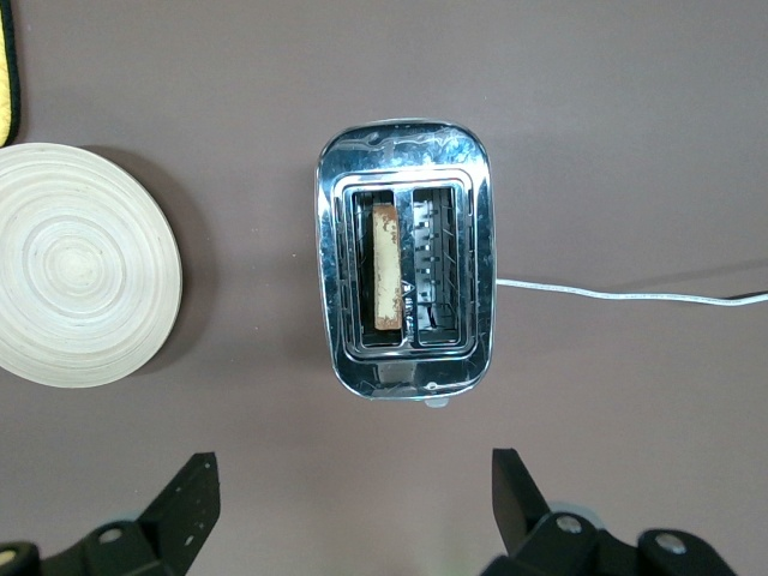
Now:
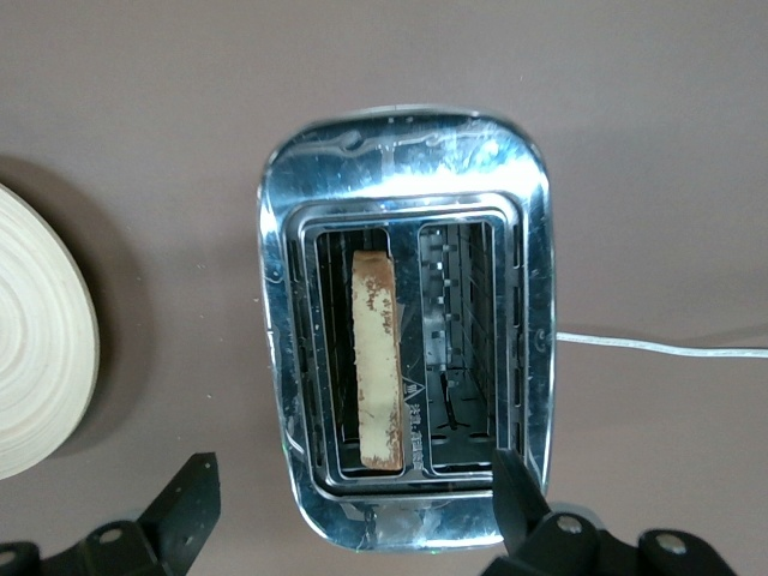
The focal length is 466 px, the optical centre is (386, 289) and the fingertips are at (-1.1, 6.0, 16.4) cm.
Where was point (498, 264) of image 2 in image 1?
[459, 212]
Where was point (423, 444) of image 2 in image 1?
[413, 324]
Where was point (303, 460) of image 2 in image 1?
[338, 335]
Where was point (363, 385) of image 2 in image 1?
[380, 271]
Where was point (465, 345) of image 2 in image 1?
[442, 276]
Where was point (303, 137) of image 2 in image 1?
[345, 135]
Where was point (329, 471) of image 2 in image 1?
[355, 343]
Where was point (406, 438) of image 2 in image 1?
[403, 313]
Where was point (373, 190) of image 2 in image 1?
[386, 167]
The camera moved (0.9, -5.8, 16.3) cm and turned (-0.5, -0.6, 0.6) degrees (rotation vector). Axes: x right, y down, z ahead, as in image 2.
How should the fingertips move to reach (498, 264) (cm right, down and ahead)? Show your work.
Match in image 1: (459, 212)
Lens distortion: small
Corrected for the turn = (459, 212) rotated by (0.5, 0.6, -0.6) degrees = (463, 207)
Shift in y = 207 - 264 = -57 px
Pixels from centre = 207 - 289 = -82 px
Depth = (focal length * move down - pixels from centre * move ahead) / shift = (466 * (-5.8) - (-82) * 16.3) / (-57) = (-2702.8 - (-1336.6)) / (-57) = -1366.2 / (-57) = 24.0 cm
Right of the camera = (x - centre x) * depth / focal length = (498 - 386) * 24.0 / 466 = 5.8 cm
Down from the camera = (y - centre y) * depth / focal length = (264 - 289) * 24.0 / 466 = -1.3 cm
Offset = (right, down, depth) - fingertips = (5.8, -1.3, 24.0) - (-1.1, 6.0, 16.4) = (6.9, -7.3, 7.6) cm
Between the fingers? no
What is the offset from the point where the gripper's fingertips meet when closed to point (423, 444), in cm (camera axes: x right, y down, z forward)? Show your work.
Match in image 1: (413, 324)
Lens distortion: small
Corrected for the turn = (413, 324) rotated by (0.5, 0.6, -0.6) degrees = (418, 320)
Shift in y = 320 - 444 = -124 px
Pixels from centre = 320 - 289 = 31 px
Depth = (focal length * move down - pixels from centre * move ahead) / shift = (466 * (-5.8) - 31 * 16.3) / (-124) = (-2702.8 - 505.3) / (-124) = -3208.1 / (-124) = 25.9 cm
Right of the camera = (x - centre x) * depth / focal length = (423 - 386) * 25.9 / 466 = 2.1 cm
Down from the camera = (y - centre y) * depth / focal length = (444 - 289) * 25.9 / 466 = 8.6 cm
Offset = (right, down, depth) - fingertips = (2.1, 8.6, 25.9) - (-1.1, 6.0, 16.4) = (3.2, 2.6, 9.5) cm
Between the fingers? no
